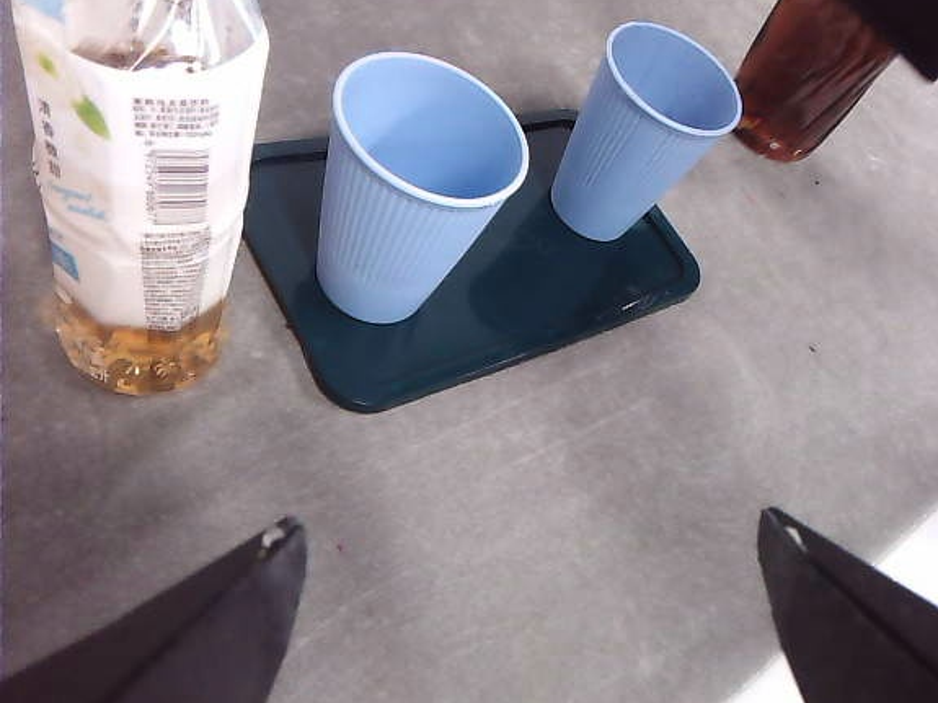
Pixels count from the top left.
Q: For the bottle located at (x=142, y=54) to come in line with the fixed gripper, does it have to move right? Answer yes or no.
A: Yes.
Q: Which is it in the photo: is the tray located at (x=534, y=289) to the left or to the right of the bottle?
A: Right.
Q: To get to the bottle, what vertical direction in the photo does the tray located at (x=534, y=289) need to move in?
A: Up.
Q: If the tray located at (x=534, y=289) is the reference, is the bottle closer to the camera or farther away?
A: Closer.
